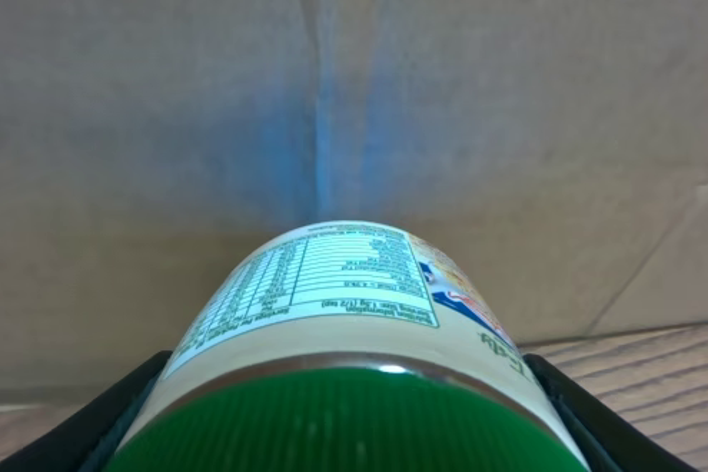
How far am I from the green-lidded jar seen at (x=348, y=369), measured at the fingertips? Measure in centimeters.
3.9 centimeters.
